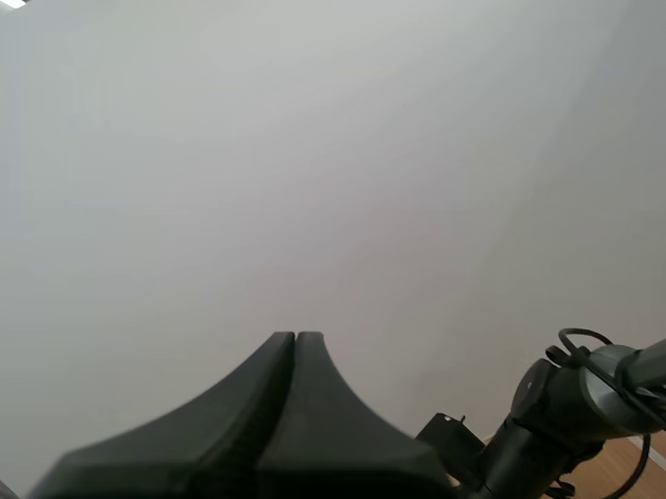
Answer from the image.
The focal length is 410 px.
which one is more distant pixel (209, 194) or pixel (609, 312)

pixel (609, 312)

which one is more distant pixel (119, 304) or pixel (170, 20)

pixel (119, 304)

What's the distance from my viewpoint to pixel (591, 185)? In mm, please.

537

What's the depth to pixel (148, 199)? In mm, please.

476

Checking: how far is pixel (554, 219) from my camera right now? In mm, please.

545

